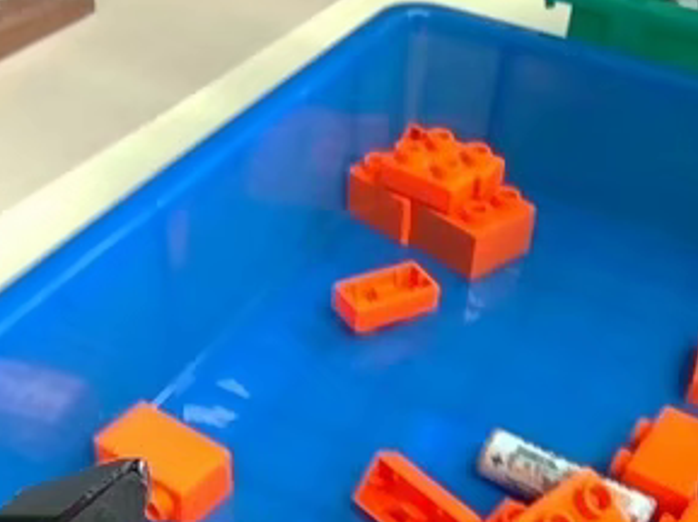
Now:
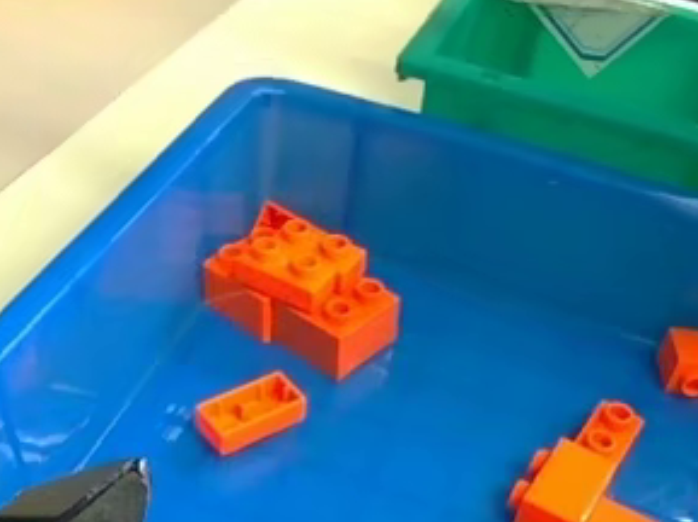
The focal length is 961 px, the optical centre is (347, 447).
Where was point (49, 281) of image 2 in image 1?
[210, 147]
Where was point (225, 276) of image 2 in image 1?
[369, 180]
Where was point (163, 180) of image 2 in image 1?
[318, 76]
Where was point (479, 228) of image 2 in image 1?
[618, 151]
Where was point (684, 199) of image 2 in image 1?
out of view
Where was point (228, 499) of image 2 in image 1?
[359, 371]
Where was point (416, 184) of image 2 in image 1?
[558, 106]
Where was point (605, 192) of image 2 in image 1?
out of view
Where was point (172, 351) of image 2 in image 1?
[314, 247]
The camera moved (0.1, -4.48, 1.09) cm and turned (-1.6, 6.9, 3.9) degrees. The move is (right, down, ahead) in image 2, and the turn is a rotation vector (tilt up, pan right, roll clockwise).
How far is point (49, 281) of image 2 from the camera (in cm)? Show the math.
Same point in image 1: (210, 147)
Lens distortion: small
Corrected for the turn = (210, 147) rotated by (1.6, -6.9, -3.9) degrees = (65, 123)
Parallax in y = 123 - 281 = -158 px
Pixels from centre = 123 - 447 = -324 px
Depth = (focal length · move down - pixels from centre · move ahead) / parallax = (961 · (-4.48) - (-324) · 1.09) / (-158) = (-4305.28 - (-353.16)) / (-158) = -3952.12 / (-158) = 25.0 cm
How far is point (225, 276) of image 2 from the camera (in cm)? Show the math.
Same point in image 1: (369, 180)
Lens distortion: small
Corrected for the turn = (369, 180) rotated by (1.6, -6.9, -3.9) degrees = (233, 152)
Parallax in y = 152 - 276 = -124 px
Pixels from centre = 152 - 447 = -295 px
Depth = (focal length · move down - pixels from centre · move ahead) / parallax = (961 · (-4.48) - (-295) · 1.09) / (-124) = (-4305.28 - (-321.55)) / (-124) = -3983.73 / (-124) = 32.1 cm
